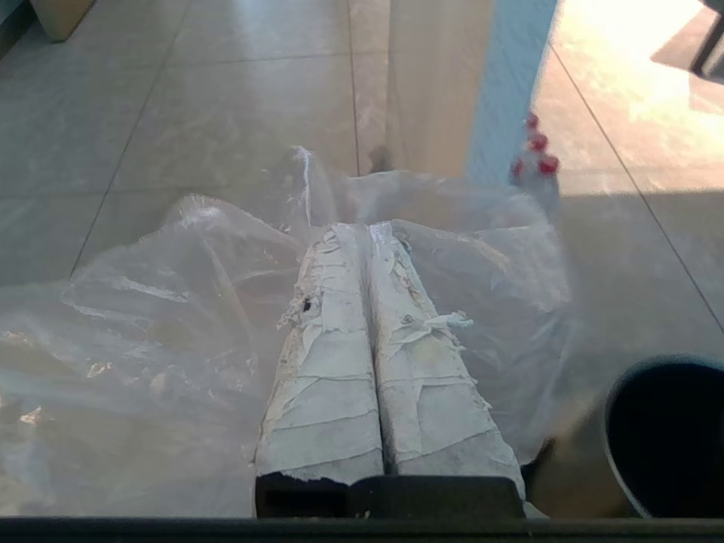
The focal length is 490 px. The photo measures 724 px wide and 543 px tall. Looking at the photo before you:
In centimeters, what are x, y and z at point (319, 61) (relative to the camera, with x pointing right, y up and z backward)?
(-13.7, 65.4, -151.0)

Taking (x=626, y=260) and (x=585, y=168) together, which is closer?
(x=626, y=260)

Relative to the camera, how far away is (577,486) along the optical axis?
50.4 cm

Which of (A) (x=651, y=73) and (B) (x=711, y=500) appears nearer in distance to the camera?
(B) (x=711, y=500)

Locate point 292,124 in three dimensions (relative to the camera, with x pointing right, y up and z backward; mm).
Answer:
(-189, 395, -1295)

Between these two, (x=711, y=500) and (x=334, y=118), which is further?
(x=334, y=118)

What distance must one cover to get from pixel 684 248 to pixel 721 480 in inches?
23.39

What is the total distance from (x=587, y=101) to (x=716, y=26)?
0.351m

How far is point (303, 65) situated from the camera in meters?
1.498

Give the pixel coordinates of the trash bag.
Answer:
(135, 355)

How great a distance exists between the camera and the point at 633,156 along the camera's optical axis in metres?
1.217

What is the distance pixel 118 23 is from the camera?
1736 mm

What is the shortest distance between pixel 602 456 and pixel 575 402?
0.373 metres

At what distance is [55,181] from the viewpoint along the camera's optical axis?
1.153 meters

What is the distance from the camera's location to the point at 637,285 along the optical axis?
0.959 meters

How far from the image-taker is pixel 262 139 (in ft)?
4.106

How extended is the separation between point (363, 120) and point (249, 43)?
604mm

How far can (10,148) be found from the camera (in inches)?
48.98
